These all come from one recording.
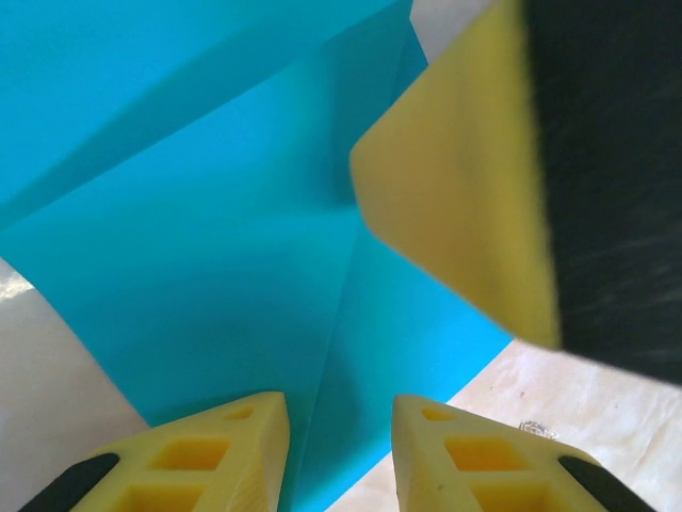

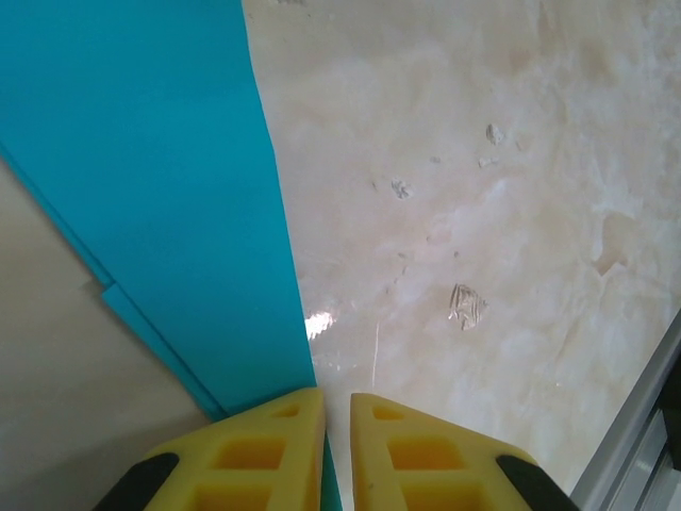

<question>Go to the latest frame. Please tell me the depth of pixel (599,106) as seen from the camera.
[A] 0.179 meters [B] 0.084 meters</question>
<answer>A</answer>
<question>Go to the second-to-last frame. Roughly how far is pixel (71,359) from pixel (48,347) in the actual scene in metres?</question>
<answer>0.004 meters</answer>
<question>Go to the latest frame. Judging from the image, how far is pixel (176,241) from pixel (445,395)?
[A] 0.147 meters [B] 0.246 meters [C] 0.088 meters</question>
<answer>C</answer>
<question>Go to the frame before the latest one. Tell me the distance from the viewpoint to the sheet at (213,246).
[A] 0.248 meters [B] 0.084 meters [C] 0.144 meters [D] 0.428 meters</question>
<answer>B</answer>
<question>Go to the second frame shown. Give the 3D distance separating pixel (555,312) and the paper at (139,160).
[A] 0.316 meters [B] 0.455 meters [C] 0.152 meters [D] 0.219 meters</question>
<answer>C</answer>
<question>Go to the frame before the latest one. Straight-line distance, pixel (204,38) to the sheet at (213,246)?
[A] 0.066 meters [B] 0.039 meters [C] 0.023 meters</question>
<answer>B</answer>
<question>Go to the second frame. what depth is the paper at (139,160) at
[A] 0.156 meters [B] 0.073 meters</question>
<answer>B</answer>
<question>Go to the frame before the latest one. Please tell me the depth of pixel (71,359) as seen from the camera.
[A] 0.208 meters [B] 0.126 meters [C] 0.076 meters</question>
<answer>C</answer>
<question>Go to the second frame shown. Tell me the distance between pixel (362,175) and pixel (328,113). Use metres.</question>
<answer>0.017 meters</answer>
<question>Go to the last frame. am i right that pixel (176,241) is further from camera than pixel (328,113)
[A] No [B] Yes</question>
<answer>A</answer>
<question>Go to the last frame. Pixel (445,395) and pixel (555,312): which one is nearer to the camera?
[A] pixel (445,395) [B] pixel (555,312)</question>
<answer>A</answer>
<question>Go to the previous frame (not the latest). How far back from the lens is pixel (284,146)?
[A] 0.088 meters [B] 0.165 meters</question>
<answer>A</answer>
